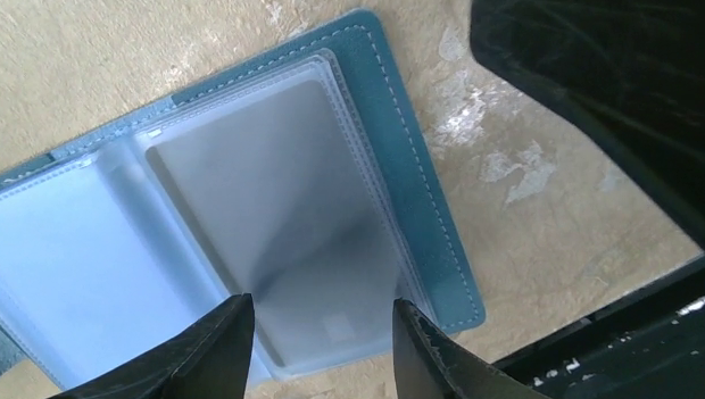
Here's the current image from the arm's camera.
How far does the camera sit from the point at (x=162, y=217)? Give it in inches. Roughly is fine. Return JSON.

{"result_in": 6}

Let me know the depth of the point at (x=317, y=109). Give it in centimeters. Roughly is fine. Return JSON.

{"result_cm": 14}

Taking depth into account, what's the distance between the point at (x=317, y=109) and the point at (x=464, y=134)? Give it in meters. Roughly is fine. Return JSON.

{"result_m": 0.04}

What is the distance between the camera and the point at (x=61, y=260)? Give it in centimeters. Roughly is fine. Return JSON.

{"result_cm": 15}

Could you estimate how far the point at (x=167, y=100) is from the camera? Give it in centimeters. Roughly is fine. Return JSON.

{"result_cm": 14}

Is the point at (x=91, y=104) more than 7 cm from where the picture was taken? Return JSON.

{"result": true}

